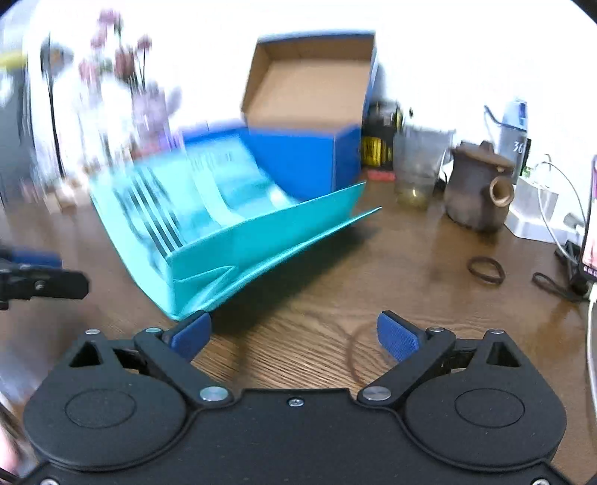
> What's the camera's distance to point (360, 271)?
Close to 28 cm.
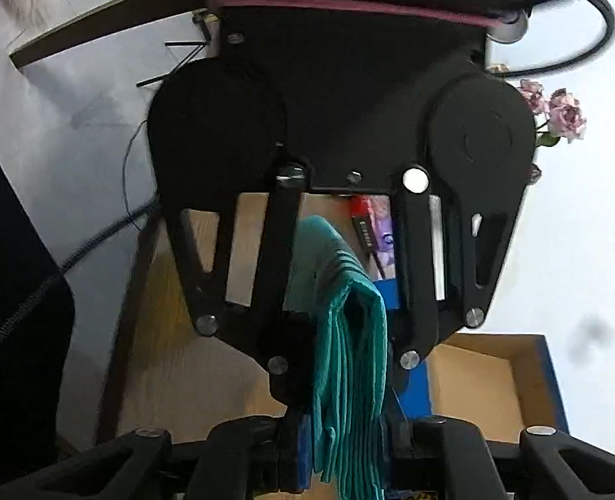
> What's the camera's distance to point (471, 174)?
Close to 15 cm.
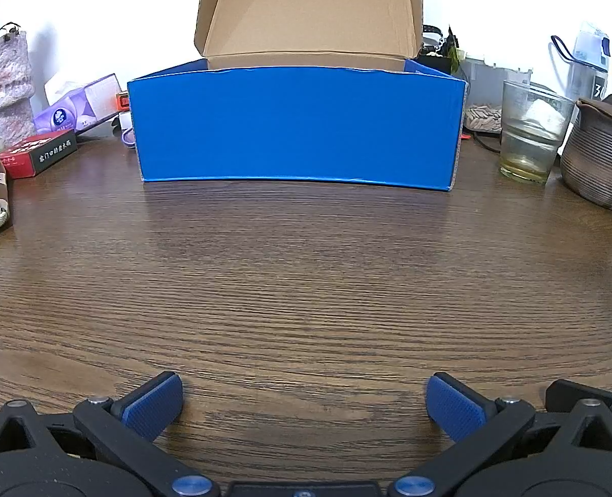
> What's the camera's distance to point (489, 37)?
Close to 51 cm.
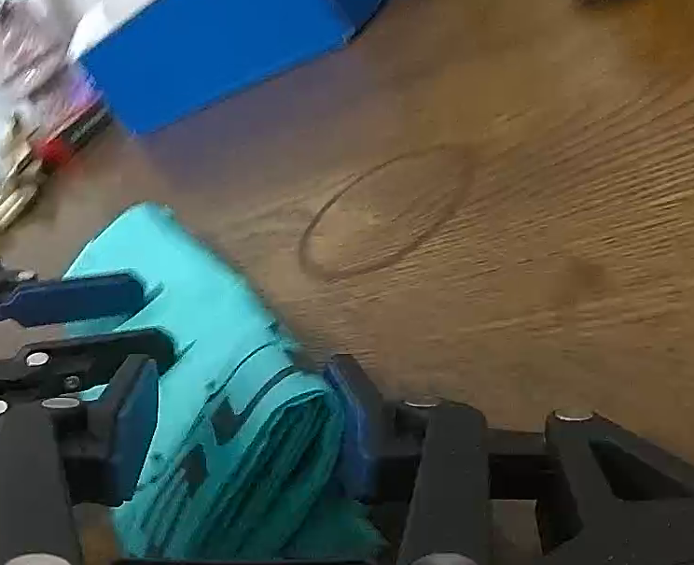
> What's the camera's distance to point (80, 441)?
Close to 9 cm.
